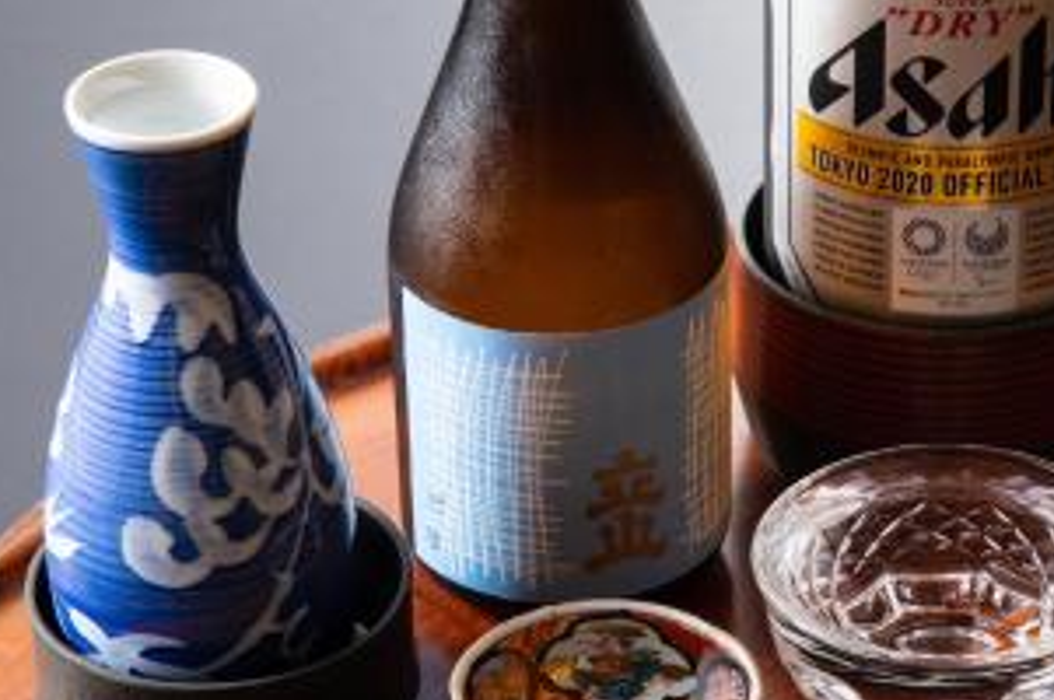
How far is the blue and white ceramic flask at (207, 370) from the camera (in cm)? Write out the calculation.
Edge pixels: (199, 51), (199, 678)
Actual span: about 10.7 cm
Span in pixels = 678 - 51 = 627 px
Focal length: about 4730 px
Distance from the camera = focal length * actual span / span in pixels = 4730 * 10.7 / 627 = 80.7 cm
